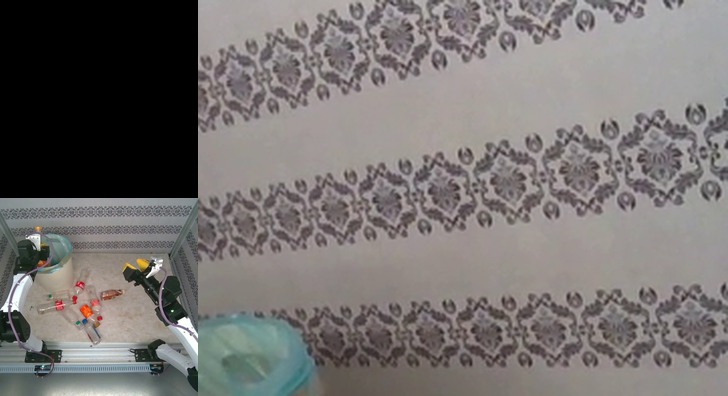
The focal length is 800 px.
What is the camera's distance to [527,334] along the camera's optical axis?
69.1 centimetres

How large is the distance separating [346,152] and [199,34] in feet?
0.601

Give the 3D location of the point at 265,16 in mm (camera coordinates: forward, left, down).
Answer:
(693, 173, -158)

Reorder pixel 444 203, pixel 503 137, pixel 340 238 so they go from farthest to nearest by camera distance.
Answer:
1. pixel 340 238
2. pixel 444 203
3. pixel 503 137

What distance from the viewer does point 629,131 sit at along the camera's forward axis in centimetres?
59.1

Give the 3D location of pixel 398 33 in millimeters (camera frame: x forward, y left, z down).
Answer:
(644, 53, -131)

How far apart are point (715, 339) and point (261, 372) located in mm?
350

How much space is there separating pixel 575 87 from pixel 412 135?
0.146m

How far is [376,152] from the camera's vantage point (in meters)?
0.693

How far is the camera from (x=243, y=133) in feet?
2.466

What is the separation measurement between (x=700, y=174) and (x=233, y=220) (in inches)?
18.09

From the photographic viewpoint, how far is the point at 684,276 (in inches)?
24.04

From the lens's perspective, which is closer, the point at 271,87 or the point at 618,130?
the point at 618,130

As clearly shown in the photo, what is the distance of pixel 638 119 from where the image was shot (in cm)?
58.6

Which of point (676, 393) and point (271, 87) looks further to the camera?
point (271, 87)

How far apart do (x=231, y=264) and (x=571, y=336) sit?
14.75 inches

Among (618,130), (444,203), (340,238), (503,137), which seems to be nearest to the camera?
(618,130)

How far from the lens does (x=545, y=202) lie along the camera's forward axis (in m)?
0.639

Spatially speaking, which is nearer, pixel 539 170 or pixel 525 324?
pixel 539 170

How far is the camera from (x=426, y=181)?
682mm

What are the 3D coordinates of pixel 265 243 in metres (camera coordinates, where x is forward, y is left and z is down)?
(0.792, 0.201, 0.047)

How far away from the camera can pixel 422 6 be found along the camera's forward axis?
0.626 m

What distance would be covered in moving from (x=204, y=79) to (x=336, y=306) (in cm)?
25.5
